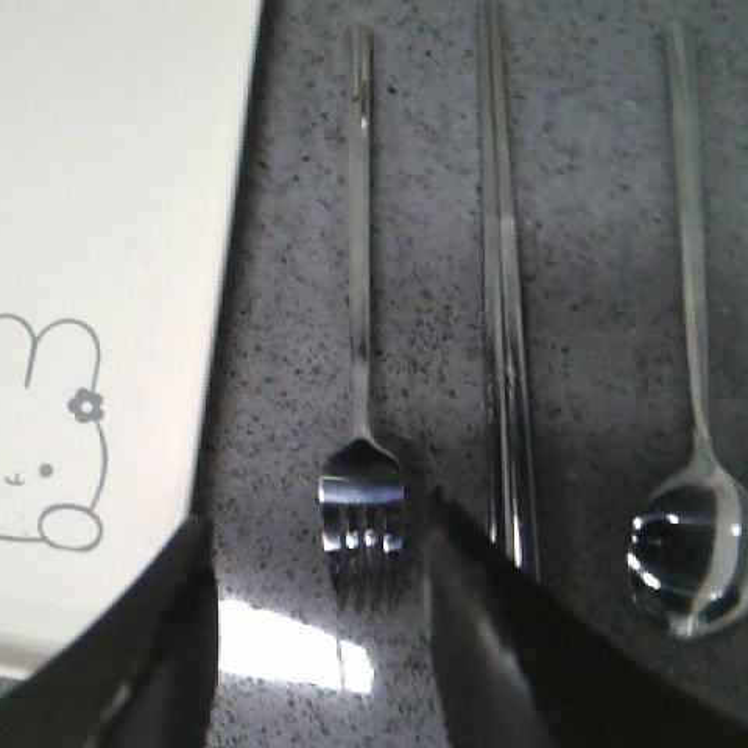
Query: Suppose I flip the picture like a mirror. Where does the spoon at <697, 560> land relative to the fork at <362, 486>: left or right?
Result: Left
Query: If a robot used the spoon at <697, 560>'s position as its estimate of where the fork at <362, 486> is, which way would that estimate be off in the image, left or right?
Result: Right
